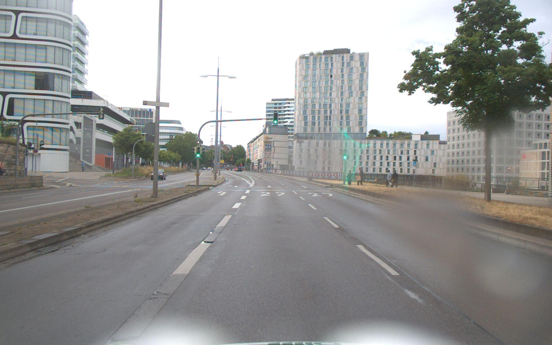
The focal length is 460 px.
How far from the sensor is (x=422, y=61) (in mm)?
20532

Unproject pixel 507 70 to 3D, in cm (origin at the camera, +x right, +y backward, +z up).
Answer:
(890, -1820, 369)

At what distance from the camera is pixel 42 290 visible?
6.11m

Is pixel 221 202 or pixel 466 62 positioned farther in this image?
pixel 221 202

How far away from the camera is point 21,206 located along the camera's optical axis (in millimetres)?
19788

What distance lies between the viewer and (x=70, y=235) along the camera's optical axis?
33.9ft

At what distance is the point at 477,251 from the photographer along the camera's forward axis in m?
9.23

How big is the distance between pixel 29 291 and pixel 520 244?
9.12 m

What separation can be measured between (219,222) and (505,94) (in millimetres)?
13184

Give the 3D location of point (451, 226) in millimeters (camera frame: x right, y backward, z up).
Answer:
(4956, -13478, -1570)

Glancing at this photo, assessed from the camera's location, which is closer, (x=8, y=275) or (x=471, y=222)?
(x=8, y=275)

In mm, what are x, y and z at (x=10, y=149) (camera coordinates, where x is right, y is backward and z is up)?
(-21707, -37315, 1531)

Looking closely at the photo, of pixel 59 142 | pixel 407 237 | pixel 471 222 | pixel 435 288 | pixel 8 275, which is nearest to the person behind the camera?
pixel 435 288

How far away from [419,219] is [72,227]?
33.5 ft

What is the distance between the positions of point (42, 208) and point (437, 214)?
1516cm

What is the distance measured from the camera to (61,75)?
2538 inches

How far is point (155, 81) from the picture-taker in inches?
854

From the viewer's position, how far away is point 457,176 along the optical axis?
58284mm

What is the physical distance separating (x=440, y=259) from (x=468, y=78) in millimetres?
14615

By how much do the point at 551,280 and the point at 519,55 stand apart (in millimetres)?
15739

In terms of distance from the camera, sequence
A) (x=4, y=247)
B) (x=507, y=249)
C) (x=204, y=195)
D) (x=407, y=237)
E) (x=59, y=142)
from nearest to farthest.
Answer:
(x=4, y=247) < (x=507, y=249) < (x=407, y=237) < (x=204, y=195) < (x=59, y=142)

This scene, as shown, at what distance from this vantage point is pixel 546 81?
19.3 m

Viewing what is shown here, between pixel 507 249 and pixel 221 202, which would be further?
pixel 221 202
